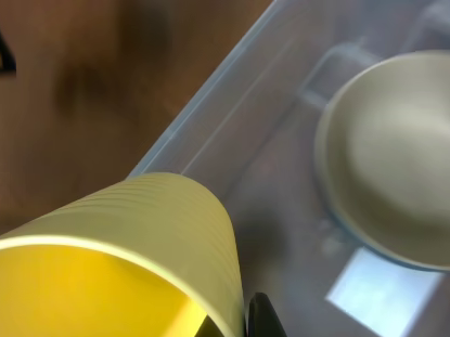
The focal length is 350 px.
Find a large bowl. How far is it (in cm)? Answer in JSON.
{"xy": [445, 167], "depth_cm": 31.1}
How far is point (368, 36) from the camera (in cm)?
35.5
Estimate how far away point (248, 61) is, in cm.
26.7
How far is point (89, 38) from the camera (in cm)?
45.6
